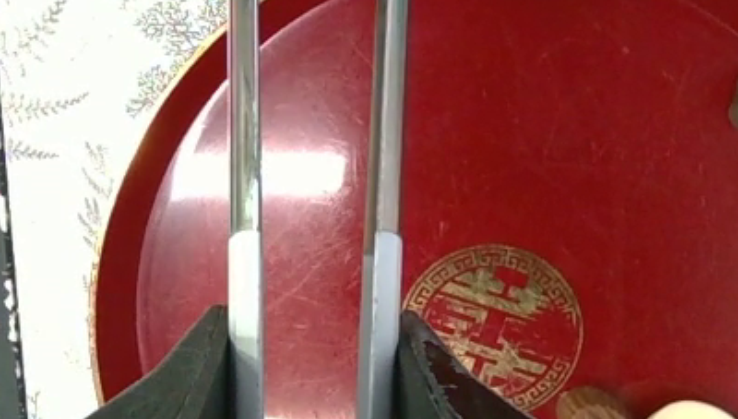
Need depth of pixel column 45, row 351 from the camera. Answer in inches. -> 12.8in
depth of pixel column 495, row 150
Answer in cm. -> 30.2cm
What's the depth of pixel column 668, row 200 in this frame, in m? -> 0.302m
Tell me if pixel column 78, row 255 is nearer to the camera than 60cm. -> yes
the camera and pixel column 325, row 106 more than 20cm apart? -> yes
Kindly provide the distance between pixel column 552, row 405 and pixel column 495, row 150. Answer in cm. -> 10.2cm
